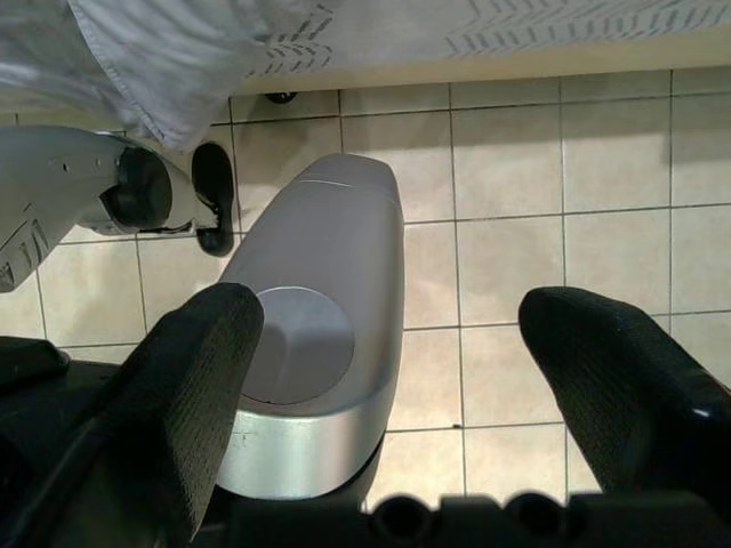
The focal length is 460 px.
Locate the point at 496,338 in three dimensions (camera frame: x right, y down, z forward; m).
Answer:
(0.209, 0.111, 0.740)

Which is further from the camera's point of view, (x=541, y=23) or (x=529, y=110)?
(x=529, y=110)

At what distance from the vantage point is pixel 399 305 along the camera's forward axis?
0.194 m

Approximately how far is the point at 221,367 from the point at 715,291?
868mm

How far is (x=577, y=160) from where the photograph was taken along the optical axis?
2.325ft

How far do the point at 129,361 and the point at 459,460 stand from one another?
77.9 centimetres

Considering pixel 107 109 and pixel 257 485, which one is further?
pixel 107 109

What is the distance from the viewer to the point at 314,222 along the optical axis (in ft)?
0.688

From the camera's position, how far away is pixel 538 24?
1.552 feet

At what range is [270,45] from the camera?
1.332 ft

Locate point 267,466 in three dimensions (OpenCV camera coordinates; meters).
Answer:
(-0.028, 0.057, 0.133)

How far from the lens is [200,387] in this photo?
0.070 meters

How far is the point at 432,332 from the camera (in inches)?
29.23

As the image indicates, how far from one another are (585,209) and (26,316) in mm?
895

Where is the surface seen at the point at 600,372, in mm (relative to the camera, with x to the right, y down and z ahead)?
(39, 17, 76)

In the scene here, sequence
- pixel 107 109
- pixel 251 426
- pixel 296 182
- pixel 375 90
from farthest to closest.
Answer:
1. pixel 375 90
2. pixel 107 109
3. pixel 296 182
4. pixel 251 426

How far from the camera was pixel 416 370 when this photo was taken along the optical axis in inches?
29.49

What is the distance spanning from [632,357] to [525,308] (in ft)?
0.123

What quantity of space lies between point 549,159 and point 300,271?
2.110 ft

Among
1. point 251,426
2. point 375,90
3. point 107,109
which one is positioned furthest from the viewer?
point 375,90

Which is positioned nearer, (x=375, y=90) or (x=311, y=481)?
(x=311, y=481)

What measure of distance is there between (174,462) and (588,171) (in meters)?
0.766

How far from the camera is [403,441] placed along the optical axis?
760 mm
